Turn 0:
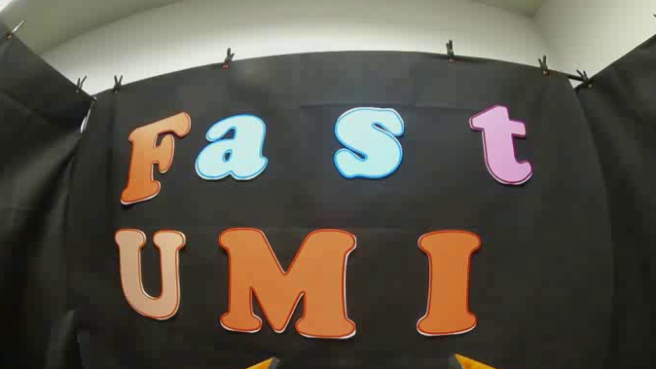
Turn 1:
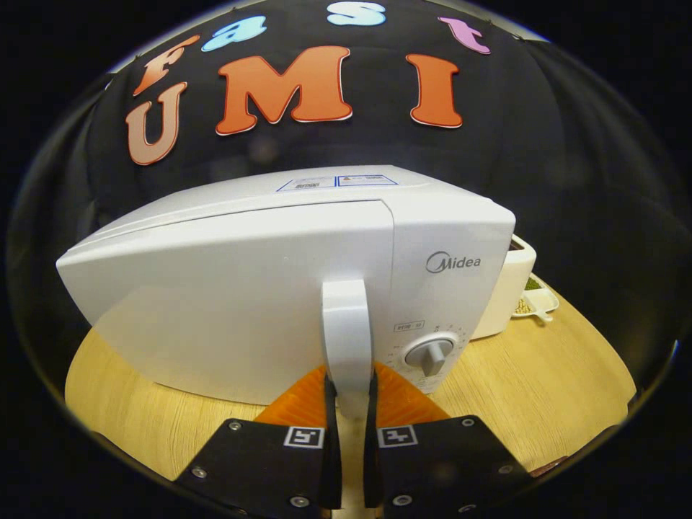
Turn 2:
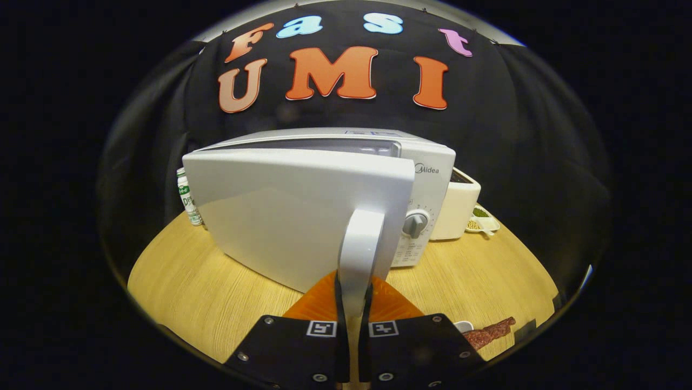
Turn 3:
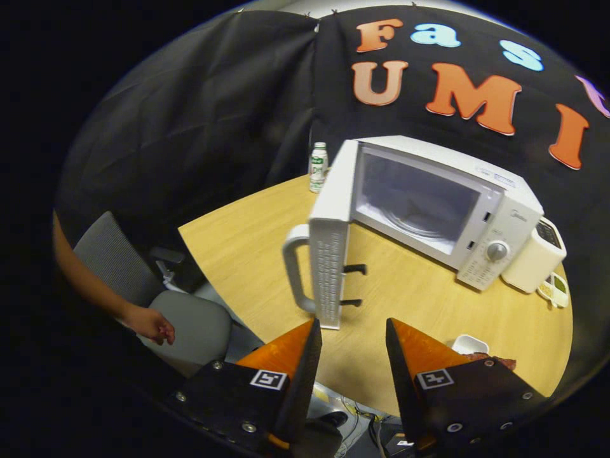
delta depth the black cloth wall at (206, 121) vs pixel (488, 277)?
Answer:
My estimate is 46.4 centimeters.
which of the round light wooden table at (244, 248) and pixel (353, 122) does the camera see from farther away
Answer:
Pixel (353, 122) sits farther back.
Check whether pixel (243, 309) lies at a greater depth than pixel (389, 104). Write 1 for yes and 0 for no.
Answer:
0
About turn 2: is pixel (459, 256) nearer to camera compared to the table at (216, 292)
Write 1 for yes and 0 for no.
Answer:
0
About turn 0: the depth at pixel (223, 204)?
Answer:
Looks like 84.7 centimeters.
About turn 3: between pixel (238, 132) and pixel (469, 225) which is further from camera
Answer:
Pixel (238, 132) is more distant.
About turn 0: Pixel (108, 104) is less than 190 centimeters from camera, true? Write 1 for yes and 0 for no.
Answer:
1
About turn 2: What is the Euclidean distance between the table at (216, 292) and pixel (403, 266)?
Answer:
It comes to 37.5 centimeters.
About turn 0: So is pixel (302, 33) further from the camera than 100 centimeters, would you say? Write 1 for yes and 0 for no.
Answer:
1
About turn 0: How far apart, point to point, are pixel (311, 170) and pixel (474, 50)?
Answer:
165.0 centimeters
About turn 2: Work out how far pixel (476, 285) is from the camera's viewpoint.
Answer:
I'd say 23.9 centimeters.
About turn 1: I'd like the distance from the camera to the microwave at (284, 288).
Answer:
It's 11.7 centimeters away.
